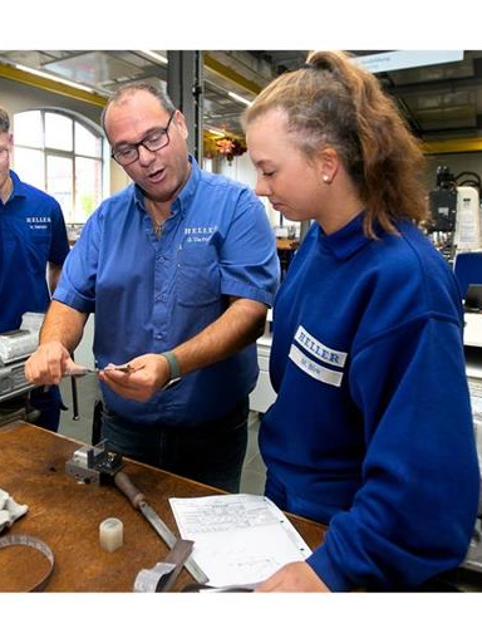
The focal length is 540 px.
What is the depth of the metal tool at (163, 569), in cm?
76.2
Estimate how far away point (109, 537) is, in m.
0.839
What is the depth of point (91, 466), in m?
1.068
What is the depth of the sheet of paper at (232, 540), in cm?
86.4
